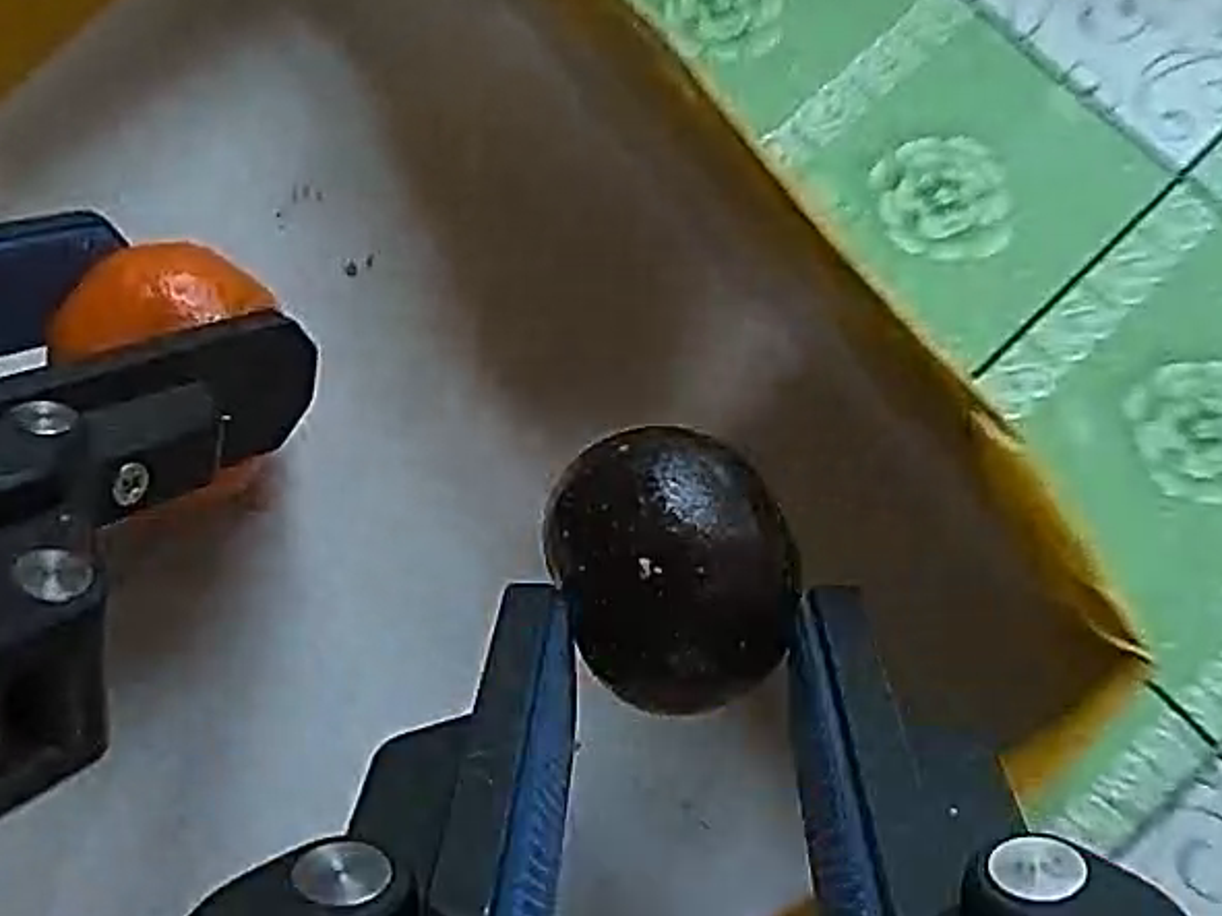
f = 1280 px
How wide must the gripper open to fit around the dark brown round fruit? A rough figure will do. The dark brown round fruit measures 1 in across.
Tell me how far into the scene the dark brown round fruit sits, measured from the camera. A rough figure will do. From the viewpoint of this photo, the dark brown round fruit is 5 in away.
